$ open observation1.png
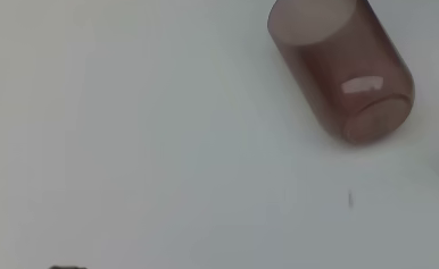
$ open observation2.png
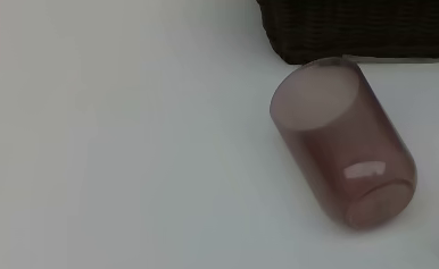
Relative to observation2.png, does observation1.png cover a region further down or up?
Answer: down
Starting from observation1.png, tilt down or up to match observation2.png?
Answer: up
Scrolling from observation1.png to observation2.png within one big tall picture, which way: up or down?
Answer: up
